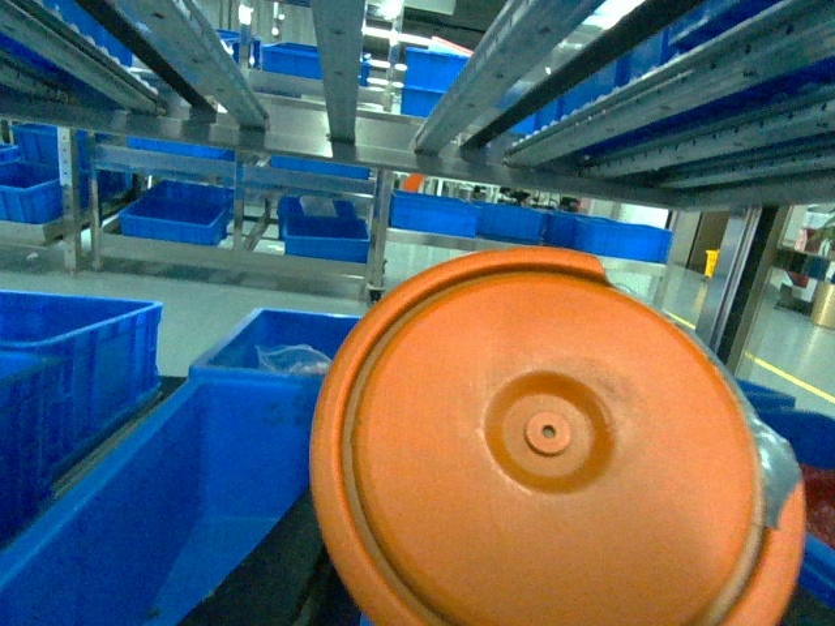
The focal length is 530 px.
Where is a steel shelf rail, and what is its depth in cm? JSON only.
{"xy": [529, 26], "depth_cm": 36.4}
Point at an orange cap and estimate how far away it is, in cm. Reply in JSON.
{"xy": [535, 457], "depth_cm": 7.8}
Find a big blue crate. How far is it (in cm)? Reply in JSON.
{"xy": [210, 514], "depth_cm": 54.7}
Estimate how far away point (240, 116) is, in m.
0.783
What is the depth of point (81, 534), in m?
0.295
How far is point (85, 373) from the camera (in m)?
0.696
